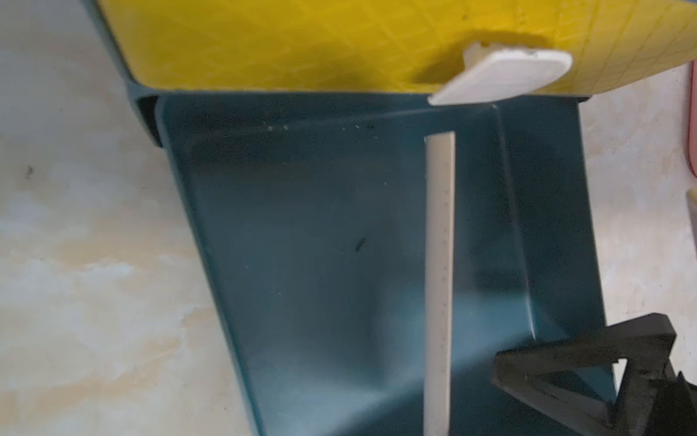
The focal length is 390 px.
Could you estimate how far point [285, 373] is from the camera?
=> 19.4cm
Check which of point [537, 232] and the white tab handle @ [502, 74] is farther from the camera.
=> point [537, 232]
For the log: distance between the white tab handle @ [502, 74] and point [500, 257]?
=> 15.6cm
